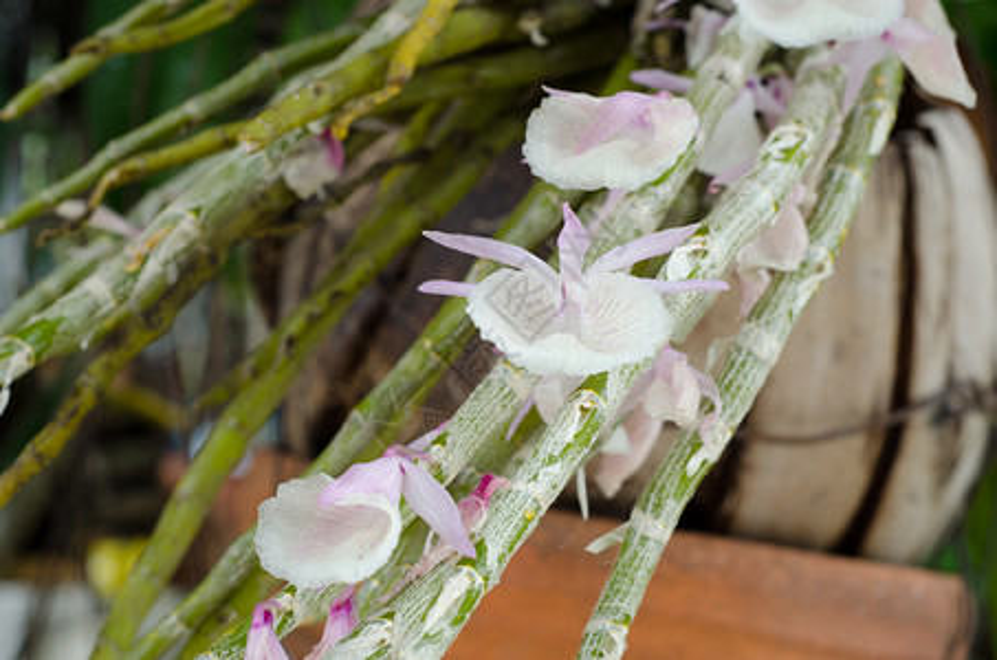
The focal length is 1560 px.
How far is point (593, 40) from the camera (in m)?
0.43
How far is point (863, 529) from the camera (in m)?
0.46
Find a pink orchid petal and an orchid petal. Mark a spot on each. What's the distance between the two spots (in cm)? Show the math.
Pink orchid petal: at (608, 139), depth ≈ 31.0 cm
Orchid petal: at (577, 342), depth ≈ 26.9 cm
Gap in the image plane ≈ 4.1 cm
Depth gap = 31.0 − 26.9 = 4.1 cm
Straight-line distance = √(gap in the image plane² + depth gap²) = √(4.1² + 4.1²) = 5.8 cm
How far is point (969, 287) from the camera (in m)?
0.46
